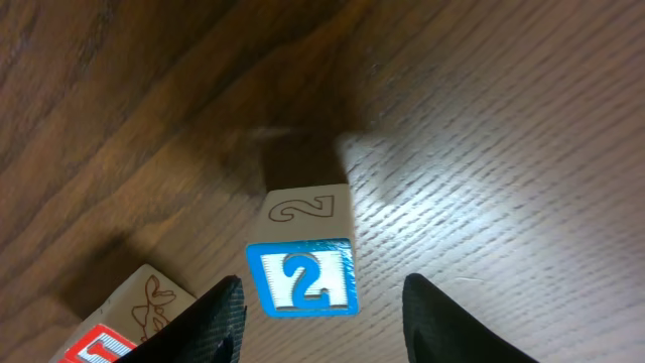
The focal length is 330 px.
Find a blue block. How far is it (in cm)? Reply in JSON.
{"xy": [300, 268], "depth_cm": 9.1}
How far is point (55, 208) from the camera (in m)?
0.128
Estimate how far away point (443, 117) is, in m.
0.100
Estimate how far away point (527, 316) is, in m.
0.134
